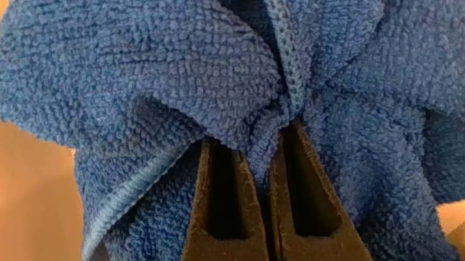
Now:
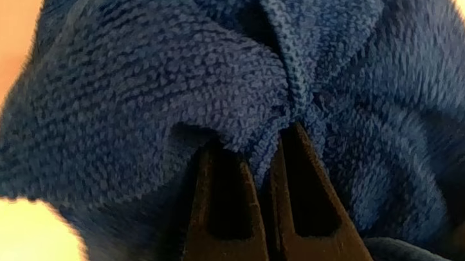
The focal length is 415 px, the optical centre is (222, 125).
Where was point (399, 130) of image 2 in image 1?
moved
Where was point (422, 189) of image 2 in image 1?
moved
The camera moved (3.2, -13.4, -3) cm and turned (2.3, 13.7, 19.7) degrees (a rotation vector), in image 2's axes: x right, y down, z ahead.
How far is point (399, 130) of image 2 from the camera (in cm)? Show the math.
Match in image 1: it moved, so can't triangulate
Depth ≈ 12.4 cm
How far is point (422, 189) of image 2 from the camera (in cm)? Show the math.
Match in image 1: it moved, so can't triangulate
Depth ≈ 12.5 cm
